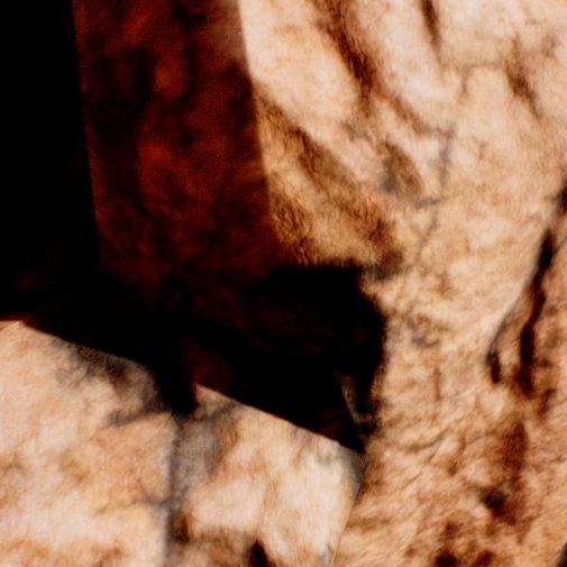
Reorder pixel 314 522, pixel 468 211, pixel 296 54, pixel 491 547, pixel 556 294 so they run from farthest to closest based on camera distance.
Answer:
pixel 491 547
pixel 556 294
pixel 468 211
pixel 314 522
pixel 296 54

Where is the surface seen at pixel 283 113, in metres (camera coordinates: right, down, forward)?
(0.00, -0.81, 1.81)

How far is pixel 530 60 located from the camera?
243cm

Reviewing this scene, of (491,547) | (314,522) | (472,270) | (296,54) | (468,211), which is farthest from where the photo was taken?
(491,547)

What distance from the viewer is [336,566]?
2846mm

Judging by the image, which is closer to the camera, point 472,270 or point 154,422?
point 154,422

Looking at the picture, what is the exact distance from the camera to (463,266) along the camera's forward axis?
237 cm

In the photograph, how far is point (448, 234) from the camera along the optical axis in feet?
7.35

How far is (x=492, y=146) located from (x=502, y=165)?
14cm

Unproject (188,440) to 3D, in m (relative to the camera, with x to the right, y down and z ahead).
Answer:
(-0.56, 0.94, 2.08)

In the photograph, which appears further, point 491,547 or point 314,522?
point 491,547

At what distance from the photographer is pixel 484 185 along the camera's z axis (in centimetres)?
226

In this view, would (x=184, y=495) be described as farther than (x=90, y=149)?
No

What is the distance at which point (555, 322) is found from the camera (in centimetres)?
307

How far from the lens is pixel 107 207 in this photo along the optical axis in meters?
2.24

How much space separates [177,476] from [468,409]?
2374 mm

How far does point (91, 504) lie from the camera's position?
183 cm

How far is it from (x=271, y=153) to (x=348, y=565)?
3.32 meters

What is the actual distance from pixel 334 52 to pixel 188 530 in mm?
2631

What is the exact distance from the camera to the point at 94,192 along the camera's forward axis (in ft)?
7.36

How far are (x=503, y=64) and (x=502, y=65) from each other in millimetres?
14

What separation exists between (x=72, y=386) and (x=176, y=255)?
0.97 metres

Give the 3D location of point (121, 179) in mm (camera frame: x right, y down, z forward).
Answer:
(-905, -578, 2112)
